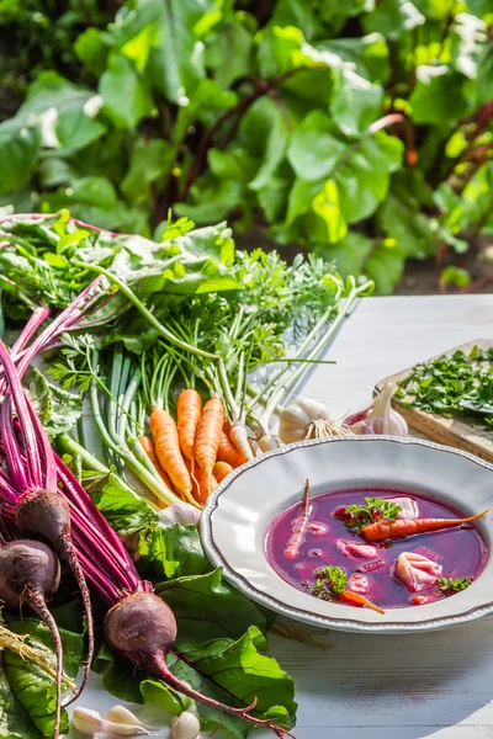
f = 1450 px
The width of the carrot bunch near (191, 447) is sixty-eight millimetres.
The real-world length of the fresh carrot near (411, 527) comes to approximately eighty-five millimetres.
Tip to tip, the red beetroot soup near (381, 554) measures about one hundred forty-eight millimetres.
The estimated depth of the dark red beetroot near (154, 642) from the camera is eight hundred ninety-six millimetres.
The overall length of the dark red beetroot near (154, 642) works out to one hundred thirty-six millimetres.
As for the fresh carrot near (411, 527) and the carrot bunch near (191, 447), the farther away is the carrot bunch.
